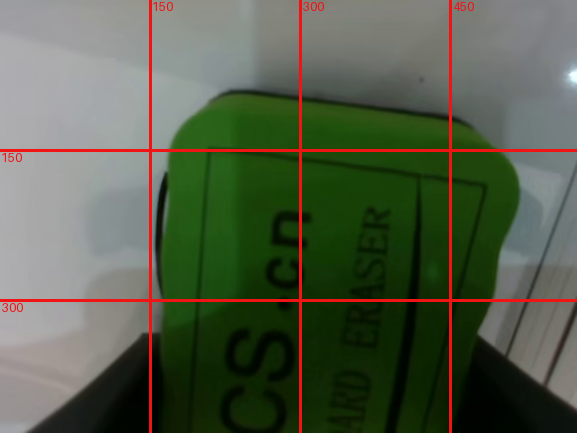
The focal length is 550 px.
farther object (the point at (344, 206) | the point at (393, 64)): the point at (393, 64)
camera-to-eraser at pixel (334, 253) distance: 9 cm
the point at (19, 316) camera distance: 14 cm
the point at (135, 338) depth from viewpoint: 14 cm
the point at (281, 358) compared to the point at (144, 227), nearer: the point at (281, 358)
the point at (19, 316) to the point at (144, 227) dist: 4 cm
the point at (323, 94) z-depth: 12 cm
